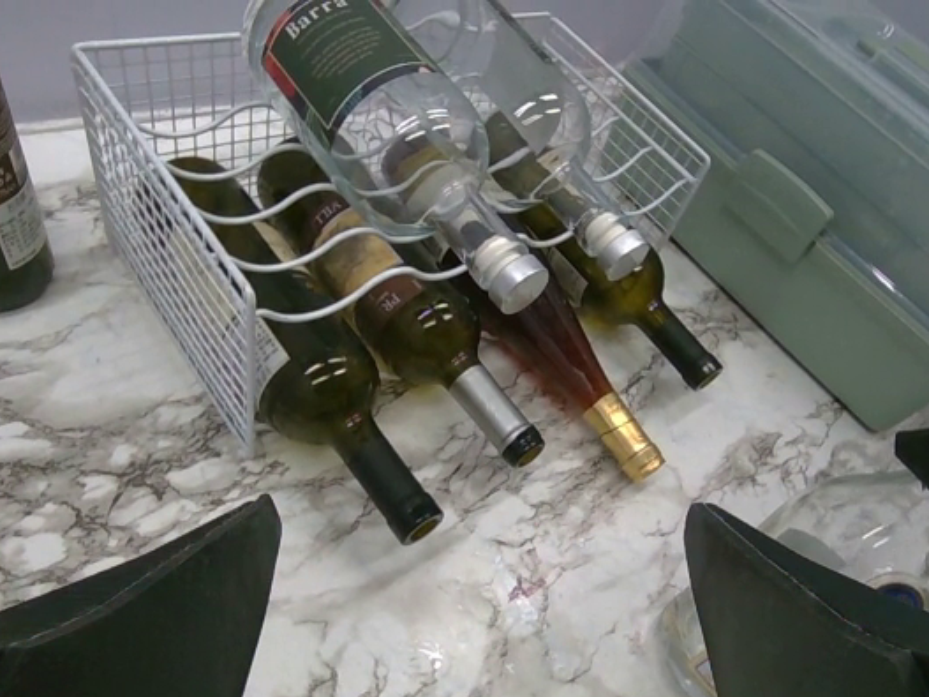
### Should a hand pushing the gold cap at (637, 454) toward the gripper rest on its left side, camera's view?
no

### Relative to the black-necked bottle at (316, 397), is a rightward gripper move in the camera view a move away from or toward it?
away from

